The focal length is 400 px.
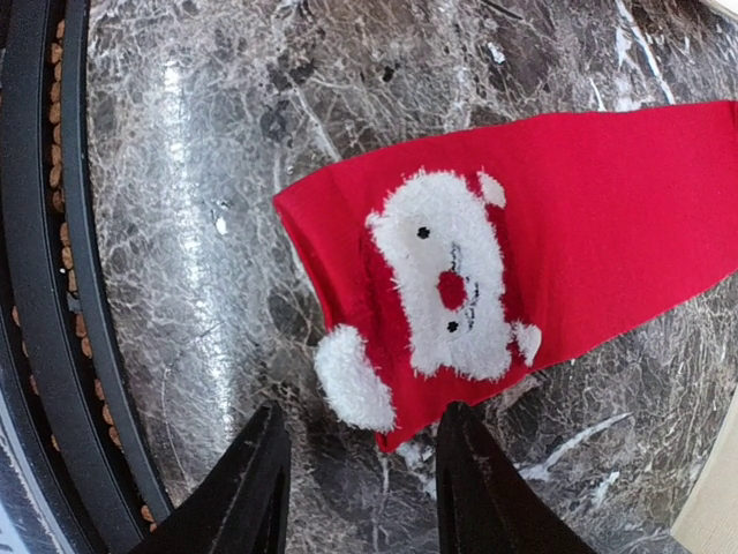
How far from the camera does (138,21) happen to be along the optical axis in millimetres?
98

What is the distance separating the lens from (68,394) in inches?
4.16

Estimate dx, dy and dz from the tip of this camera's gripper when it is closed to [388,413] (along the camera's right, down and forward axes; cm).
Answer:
(0.7, 0.5, 1.6)

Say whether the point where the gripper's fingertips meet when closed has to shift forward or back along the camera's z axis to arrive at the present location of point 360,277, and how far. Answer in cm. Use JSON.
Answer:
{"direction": "forward", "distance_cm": 2.3}

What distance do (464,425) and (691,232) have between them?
0.14 m

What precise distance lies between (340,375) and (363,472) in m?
0.05

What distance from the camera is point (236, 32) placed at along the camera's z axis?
0.338ft

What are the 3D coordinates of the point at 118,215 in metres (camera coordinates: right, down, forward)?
(-0.073, -0.019, 0.104)

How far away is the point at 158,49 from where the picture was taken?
10.0 cm

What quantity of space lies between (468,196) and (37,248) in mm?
138

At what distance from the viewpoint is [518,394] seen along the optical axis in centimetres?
12.4

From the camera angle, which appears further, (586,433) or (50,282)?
(586,433)

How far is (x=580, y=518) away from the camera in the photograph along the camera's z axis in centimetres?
13.5

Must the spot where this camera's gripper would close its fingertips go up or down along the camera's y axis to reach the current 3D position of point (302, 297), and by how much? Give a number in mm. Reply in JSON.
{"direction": "up", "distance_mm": 24}

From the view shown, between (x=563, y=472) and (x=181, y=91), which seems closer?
(x=181, y=91)

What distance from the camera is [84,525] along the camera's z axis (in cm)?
11.0

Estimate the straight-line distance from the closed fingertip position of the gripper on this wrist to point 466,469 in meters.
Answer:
0.03

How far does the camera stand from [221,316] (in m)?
0.11

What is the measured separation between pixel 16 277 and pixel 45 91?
0.215 feet

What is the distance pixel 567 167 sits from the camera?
0.363 feet

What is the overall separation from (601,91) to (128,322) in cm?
18.3

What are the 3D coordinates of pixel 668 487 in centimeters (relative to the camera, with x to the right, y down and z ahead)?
(16.3, 11.0, 14.2)

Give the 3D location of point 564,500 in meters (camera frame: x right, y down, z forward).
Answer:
(0.086, 0.093, 0.132)

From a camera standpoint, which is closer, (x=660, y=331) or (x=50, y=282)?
(x=50, y=282)

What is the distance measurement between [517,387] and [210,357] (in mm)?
100
